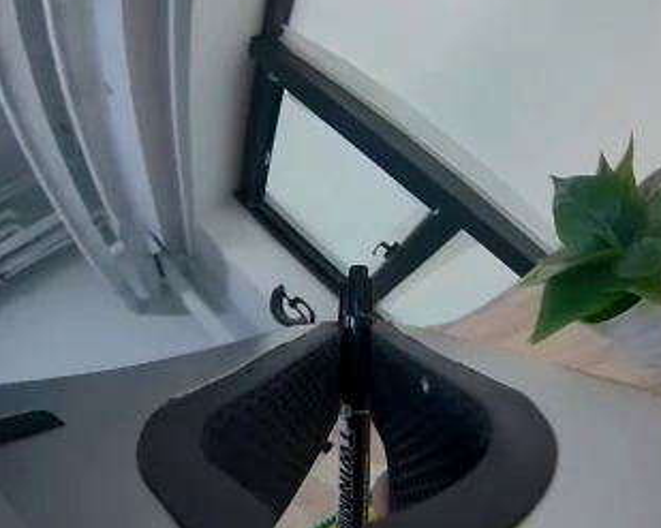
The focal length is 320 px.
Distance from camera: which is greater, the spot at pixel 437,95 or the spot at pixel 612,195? The spot at pixel 437,95.
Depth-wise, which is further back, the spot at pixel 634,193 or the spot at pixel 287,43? The spot at pixel 287,43.
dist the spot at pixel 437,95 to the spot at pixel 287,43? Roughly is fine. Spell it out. Fifty-six centimetres.
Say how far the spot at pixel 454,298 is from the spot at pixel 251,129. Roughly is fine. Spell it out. One hundred eleven centimetres.
